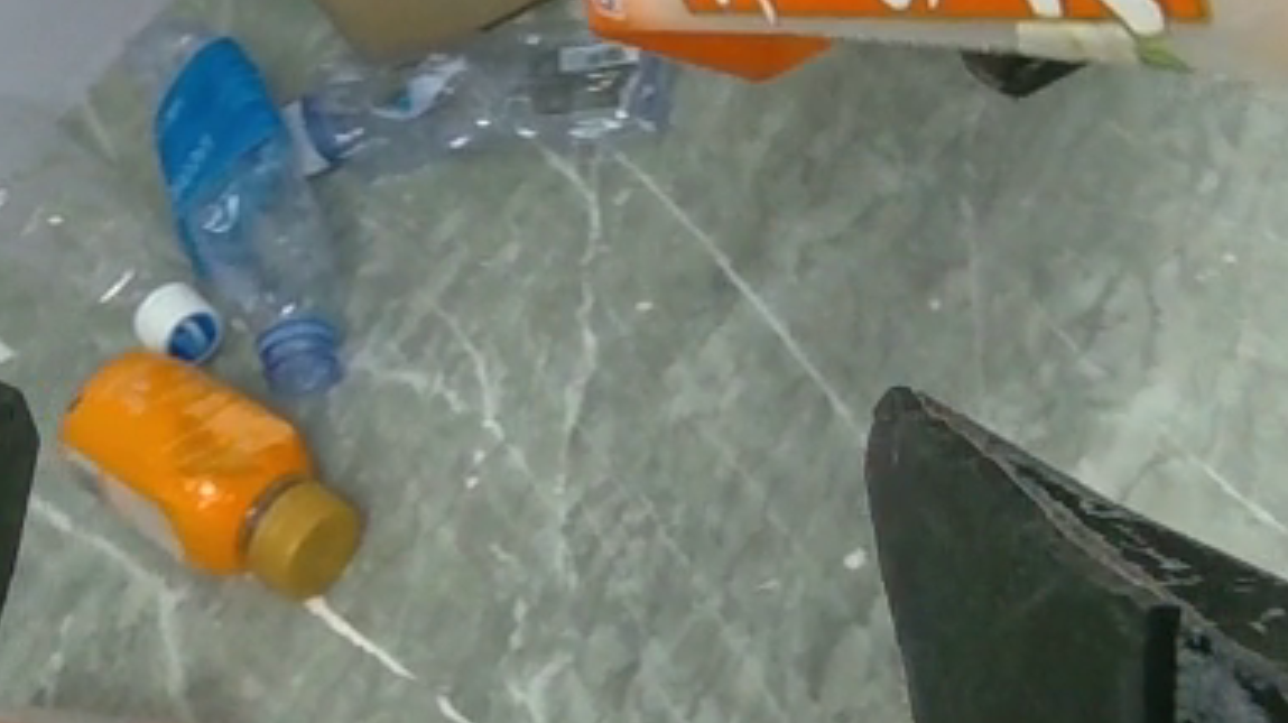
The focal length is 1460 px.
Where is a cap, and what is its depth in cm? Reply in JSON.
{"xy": [304, 533], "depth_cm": 51.4}
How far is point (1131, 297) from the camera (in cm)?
48.5
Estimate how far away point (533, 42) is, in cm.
65.7
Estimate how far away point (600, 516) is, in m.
0.514
